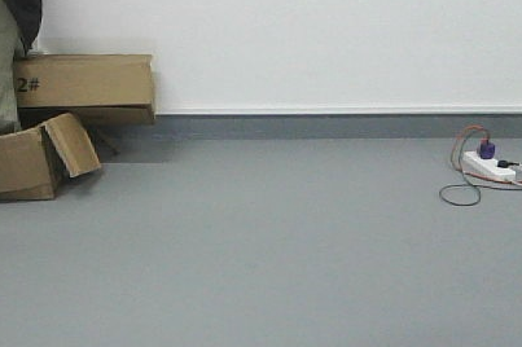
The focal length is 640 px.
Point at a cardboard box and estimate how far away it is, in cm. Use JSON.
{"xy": [106, 89], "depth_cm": 228.1}
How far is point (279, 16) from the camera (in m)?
2.40
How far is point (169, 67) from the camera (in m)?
2.53
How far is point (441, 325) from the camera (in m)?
1.59
